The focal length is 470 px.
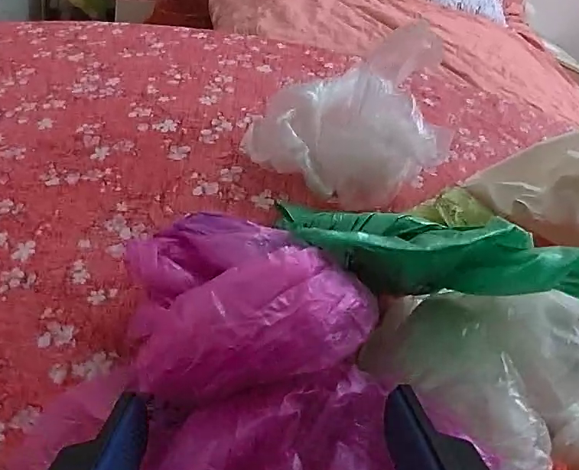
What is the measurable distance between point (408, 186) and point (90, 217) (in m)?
0.171

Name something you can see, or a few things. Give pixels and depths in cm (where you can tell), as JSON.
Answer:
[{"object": "clear bag", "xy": [516, 371]}, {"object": "green bag", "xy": [447, 249], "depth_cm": 14.2}, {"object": "crumpled white bag", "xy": [348, 134], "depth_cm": 21.6}, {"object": "knotted magenta plastic bag", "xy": [256, 333], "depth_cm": 10.7}]

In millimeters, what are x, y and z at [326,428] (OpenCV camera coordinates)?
(10, 48, 111)

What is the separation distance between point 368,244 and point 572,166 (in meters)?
0.165

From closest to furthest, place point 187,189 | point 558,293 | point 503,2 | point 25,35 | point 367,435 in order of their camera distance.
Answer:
1. point 367,435
2. point 558,293
3. point 187,189
4. point 25,35
5. point 503,2

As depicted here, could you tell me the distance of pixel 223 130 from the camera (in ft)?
0.856

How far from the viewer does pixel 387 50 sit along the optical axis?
0.719ft

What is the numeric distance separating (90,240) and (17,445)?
9.1cm

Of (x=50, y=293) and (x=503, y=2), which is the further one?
(x=503, y=2)

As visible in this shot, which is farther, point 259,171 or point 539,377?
point 259,171

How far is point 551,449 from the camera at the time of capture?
11.9 centimetres

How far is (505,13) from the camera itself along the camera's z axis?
2.054 meters

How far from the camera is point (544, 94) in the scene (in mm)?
1415

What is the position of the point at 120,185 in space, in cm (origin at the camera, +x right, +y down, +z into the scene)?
(-7.8, -2.4, 21.0)

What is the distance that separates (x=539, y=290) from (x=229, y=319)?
10.5 centimetres

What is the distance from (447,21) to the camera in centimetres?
168.9

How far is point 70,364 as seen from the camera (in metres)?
0.142

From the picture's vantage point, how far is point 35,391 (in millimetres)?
131
